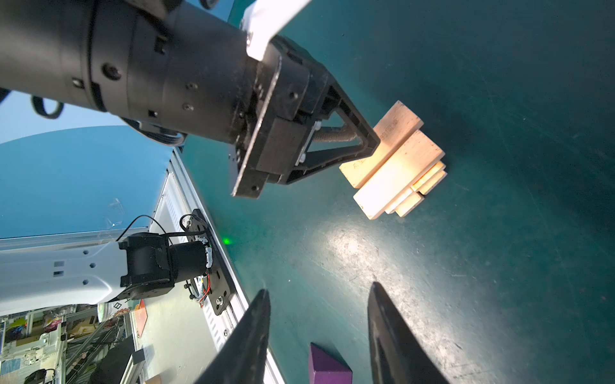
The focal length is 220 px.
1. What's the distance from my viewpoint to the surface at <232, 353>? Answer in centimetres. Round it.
6 cm
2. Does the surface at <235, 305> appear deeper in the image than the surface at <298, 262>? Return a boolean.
true
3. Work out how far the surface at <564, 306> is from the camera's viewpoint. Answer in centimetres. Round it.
14 cm
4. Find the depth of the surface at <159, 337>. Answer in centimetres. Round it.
56 cm
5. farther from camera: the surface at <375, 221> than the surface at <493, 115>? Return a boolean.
true
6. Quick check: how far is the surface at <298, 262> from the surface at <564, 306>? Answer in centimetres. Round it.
23 cm
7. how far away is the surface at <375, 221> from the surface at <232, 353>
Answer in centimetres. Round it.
19 cm
